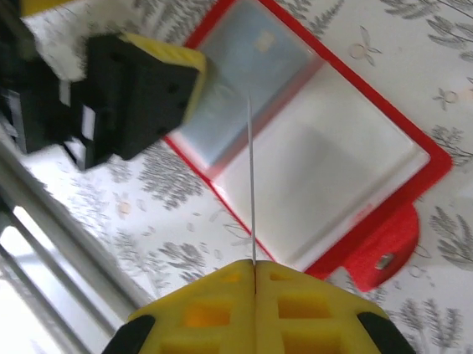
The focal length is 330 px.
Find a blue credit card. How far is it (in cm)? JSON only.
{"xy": [254, 54], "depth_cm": 18.6}
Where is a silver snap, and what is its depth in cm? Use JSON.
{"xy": [387, 258], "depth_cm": 16.9}
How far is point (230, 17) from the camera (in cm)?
19.4
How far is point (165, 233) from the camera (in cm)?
21.6
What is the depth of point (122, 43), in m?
0.131
